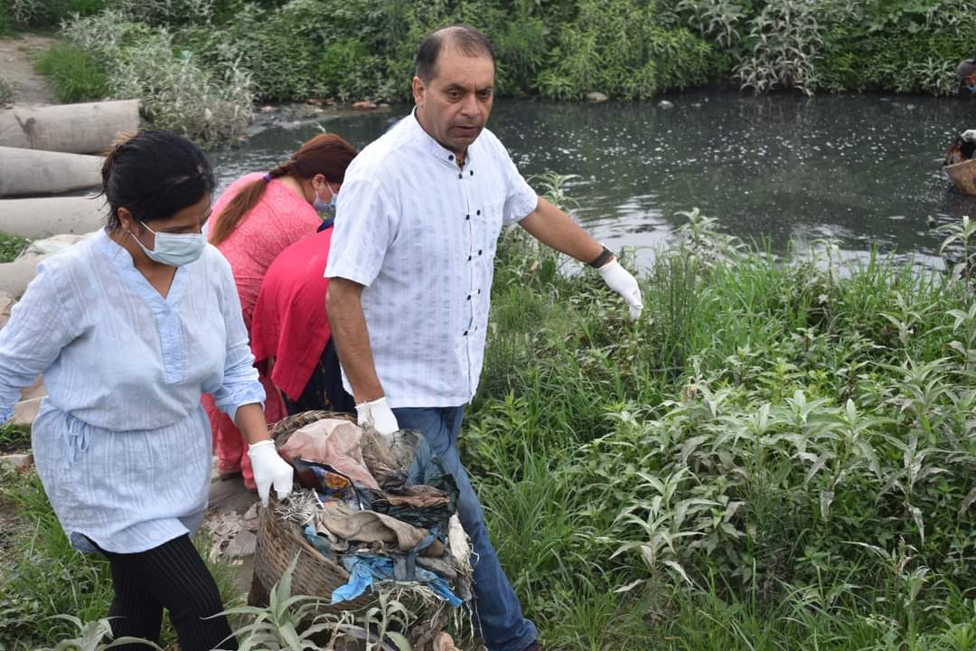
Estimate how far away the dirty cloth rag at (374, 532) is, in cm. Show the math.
Opposite edges: (320, 517), (441, 544)
Actual span: about 29.6 cm
Span in the image = sqrt((441 - 320)^2 + (544 - 517)^2) = 124 px
Focal length: about 1080 px
Distance = focal length * actual span / span in the image = 1080 * 29.6 / 124 = 257.8 cm
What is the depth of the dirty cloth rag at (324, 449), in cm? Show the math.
Opposite edges: (278, 449), (379, 485)
Actual span: about 28.0 cm
Span in the image = sqrt((379 - 278)^2 + (485 - 449)^2) = 107 px
Distance = focal length * actual span / span in the image = 1080 * 28.0 / 107 = 282.6 cm
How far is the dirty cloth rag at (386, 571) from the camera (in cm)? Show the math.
Opposite edges: (331, 595), (461, 598)
Actual span: about 30.6 cm
Span in the image = sqrt((461 - 331)^2 + (598 - 595)^2) = 130 px
Distance = focal length * actual span / span in the image = 1080 * 30.6 / 130 = 254.2 cm
